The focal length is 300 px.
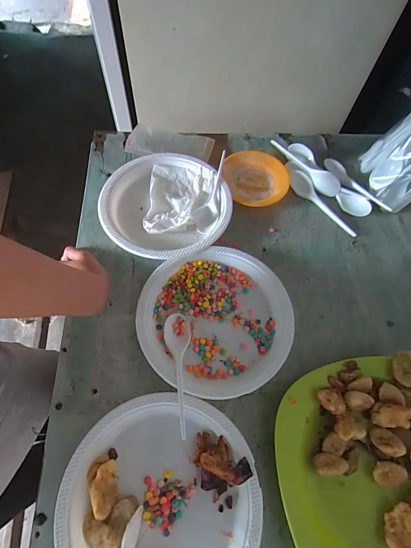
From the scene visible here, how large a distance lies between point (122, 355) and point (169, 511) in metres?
0.179

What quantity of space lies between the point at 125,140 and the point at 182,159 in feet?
0.407

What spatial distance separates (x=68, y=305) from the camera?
314 mm

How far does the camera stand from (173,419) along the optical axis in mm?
353

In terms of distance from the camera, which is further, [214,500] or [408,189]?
[408,189]

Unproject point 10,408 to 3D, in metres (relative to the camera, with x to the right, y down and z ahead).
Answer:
(-0.251, 0.173, 0.382)

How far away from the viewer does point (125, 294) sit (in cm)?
42.6

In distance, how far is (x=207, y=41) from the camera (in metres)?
0.552

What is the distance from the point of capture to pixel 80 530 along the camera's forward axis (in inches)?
11.83

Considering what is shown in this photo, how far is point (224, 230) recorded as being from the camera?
1.523ft

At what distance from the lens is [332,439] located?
1.136 ft

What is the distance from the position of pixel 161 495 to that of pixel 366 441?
24.5 centimetres

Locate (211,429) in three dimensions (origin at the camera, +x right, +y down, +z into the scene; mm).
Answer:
(7, 185, 353)

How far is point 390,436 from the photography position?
346 millimetres

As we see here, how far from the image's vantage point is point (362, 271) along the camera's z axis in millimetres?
472

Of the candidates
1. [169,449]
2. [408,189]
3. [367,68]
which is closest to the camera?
[169,449]

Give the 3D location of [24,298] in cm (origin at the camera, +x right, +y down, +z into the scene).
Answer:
(-14.9, 2.0, 24.4)

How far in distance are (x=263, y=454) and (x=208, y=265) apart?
0.251 metres

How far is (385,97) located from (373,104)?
1.00 inches

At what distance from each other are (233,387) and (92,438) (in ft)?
0.552

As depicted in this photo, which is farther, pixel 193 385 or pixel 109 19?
pixel 109 19

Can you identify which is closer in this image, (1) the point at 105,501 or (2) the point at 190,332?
(1) the point at 105,501

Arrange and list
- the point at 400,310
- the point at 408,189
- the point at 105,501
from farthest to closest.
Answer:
the point at 408,189 → the point at 400,310 → the point at 105,501
